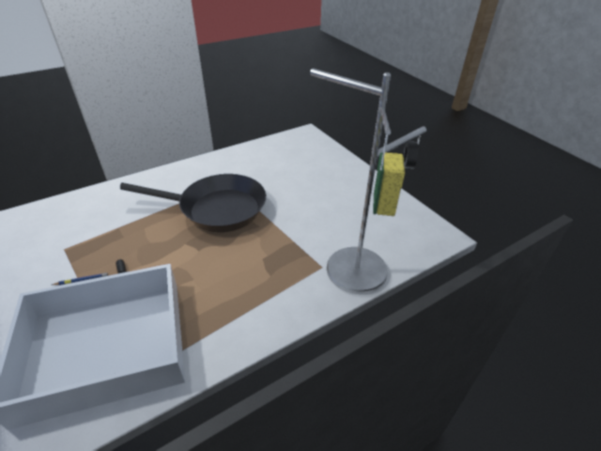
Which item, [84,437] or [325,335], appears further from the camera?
[325,335]

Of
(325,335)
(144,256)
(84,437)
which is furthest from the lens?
(325,335)

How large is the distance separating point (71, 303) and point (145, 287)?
0.15m

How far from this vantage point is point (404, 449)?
4.123ft

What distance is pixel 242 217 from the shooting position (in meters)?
1.09

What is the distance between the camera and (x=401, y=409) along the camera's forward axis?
3.058 ft

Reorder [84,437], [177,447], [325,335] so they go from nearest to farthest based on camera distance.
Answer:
[177,447] < [84,437] < [325,335]

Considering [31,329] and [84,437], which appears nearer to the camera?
[84,437]

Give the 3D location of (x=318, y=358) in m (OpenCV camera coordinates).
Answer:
(0.026, 0.191, 0.566)

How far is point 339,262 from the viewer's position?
3.126ft

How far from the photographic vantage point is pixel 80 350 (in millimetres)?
777

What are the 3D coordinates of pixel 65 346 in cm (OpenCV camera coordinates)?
(-46.9, 24.1, 78.4)

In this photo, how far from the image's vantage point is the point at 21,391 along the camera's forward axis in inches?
28.10

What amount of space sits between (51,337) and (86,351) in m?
0.09

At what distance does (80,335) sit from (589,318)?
2180 mm

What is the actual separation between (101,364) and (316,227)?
0.59 m

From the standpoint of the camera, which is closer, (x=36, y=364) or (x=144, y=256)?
(x=36, y=364)

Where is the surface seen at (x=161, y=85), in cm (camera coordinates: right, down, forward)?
(-73.2, -74.2, 207.7)

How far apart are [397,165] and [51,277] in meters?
0.83

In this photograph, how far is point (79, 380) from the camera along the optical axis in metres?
0.73

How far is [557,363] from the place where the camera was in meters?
1.74

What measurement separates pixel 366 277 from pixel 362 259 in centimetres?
5.8

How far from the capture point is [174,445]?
0.48 meters
